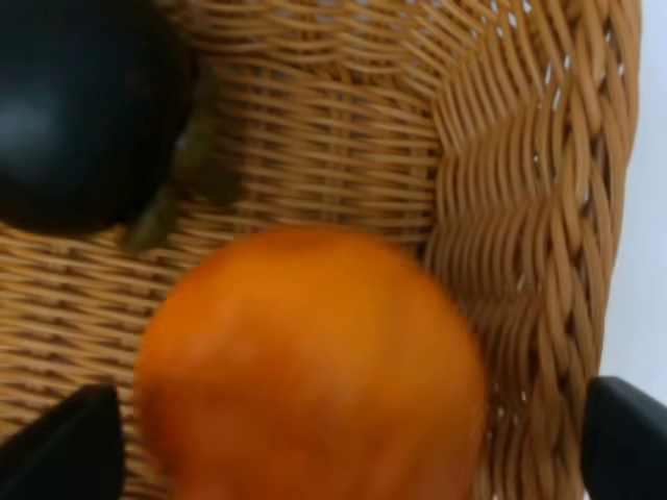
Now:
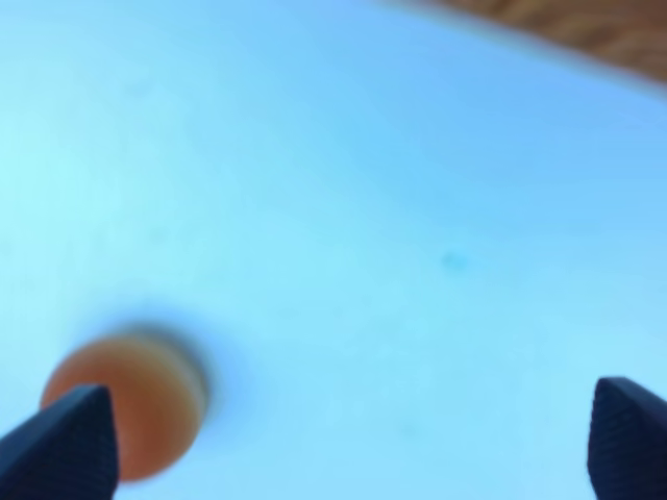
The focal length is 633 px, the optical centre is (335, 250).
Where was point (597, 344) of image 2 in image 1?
out of view
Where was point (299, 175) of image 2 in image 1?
out of view
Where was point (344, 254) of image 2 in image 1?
out of view
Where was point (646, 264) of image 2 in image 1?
out of view
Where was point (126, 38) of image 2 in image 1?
out of view
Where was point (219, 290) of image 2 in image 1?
out of view
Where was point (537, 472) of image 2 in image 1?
out of view
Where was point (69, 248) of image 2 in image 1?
out of view
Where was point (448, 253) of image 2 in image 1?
out of view
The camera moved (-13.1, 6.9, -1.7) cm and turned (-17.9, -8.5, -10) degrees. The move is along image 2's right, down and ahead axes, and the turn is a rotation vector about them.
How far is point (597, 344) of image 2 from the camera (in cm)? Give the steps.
Match in image 1: out of view, so can't triangulate
Depth by eye ≈ 27.7 cm
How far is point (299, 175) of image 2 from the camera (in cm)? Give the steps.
Match in image 1: out of view, so can't triangulate
Depth by eye ≈ 27.4 cm
